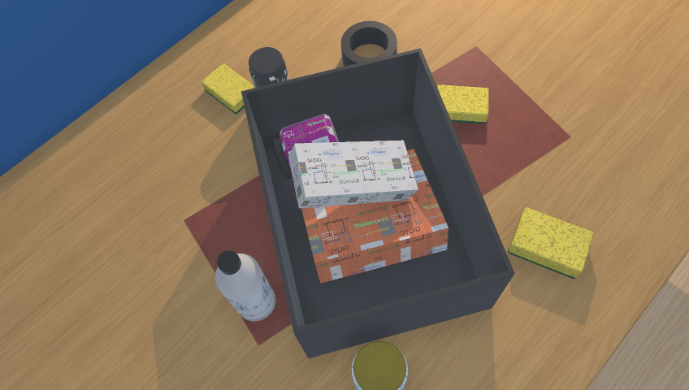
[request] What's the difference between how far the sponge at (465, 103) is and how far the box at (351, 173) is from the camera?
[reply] ~19.8 cm
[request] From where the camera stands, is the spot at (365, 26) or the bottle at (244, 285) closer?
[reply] the bottle at (244, 285)
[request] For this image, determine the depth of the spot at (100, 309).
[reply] ~93.7 cm
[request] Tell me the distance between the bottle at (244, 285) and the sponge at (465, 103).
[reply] ~52.9 cm
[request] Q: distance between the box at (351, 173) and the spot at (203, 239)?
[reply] ~30.9 cm
